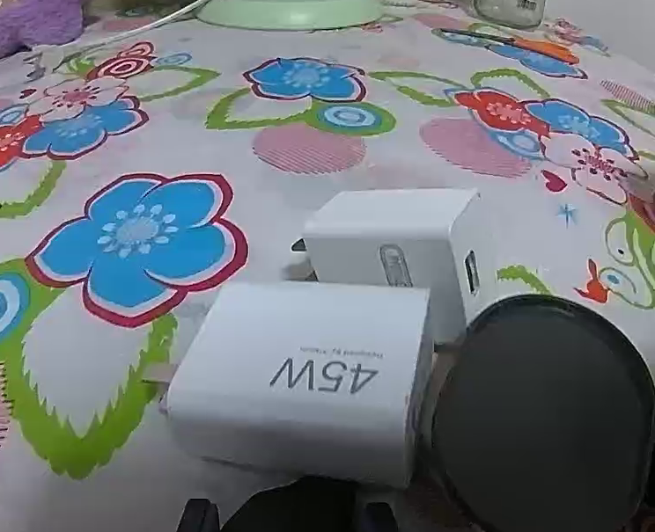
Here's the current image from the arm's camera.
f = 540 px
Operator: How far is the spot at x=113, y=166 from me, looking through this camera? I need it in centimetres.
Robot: 24.5
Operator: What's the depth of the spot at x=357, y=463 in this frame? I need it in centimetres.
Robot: 11.3
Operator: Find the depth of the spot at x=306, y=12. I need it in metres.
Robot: 0.428
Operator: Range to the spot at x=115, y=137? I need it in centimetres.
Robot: 26.8
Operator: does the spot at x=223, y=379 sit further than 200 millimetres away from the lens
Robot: no
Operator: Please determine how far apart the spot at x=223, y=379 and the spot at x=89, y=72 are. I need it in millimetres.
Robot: 331
